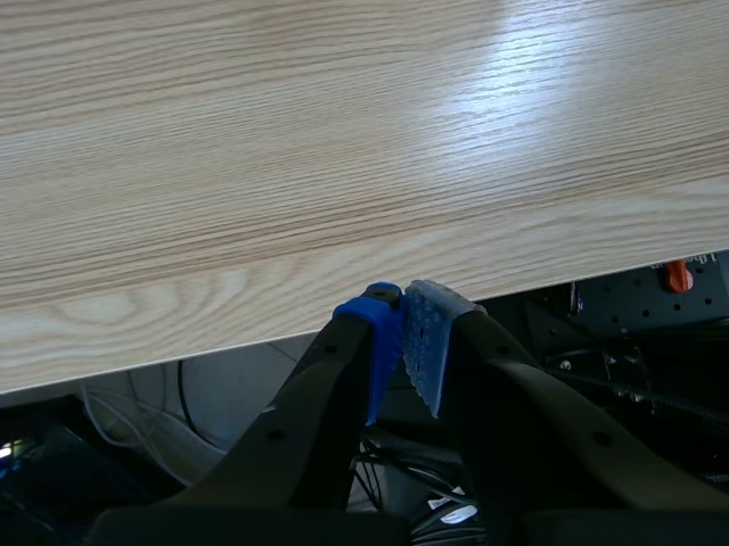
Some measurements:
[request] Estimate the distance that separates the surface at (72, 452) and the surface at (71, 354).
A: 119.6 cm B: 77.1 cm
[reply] B
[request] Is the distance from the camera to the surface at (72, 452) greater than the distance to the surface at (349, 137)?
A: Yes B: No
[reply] A
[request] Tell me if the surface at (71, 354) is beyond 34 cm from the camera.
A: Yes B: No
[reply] B
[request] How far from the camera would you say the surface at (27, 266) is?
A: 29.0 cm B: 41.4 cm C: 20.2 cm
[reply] C
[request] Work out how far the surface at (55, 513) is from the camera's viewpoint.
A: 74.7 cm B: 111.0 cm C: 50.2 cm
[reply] A
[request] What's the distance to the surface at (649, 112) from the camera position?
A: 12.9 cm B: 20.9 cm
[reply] B
